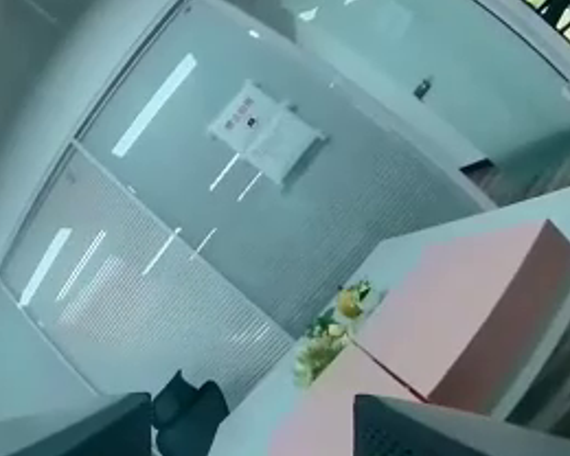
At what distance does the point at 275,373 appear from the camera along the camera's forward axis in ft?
3.83

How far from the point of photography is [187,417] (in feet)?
4.56

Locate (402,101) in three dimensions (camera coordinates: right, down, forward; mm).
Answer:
(956, -1008, 2551)

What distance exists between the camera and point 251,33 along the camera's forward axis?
1605 millimetres

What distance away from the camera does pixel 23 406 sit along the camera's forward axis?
69.27 inches

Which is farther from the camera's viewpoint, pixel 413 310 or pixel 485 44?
pixel 485 44

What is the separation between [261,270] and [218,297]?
0.26 metres

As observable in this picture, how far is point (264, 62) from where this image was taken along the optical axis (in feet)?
5.25

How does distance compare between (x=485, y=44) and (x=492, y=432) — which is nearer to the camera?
(x=492, y=432)

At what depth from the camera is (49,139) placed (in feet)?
5.59

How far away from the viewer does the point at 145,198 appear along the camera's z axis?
5.425 feet

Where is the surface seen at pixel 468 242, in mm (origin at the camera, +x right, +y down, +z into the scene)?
(284, 21, 489)

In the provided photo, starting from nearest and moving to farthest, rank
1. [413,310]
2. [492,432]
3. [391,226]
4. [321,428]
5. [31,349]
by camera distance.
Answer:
[492,432]
[321,428]
[413,310]
[391,226]
[31,349]

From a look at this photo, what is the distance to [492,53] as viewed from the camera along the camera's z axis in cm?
170.3

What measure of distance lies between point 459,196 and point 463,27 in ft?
3.42

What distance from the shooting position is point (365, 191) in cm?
158.3

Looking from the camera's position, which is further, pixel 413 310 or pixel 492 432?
pixel 413 310

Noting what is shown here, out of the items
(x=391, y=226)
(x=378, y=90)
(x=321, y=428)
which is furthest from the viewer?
(x=378, y=90)

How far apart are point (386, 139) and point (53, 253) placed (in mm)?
1982

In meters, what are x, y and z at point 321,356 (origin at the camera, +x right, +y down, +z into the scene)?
(0.088, 0.297, 0.744)

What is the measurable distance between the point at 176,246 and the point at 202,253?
0.478ft

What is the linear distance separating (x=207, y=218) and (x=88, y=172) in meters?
0.78

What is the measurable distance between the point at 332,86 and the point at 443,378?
5.037 ft
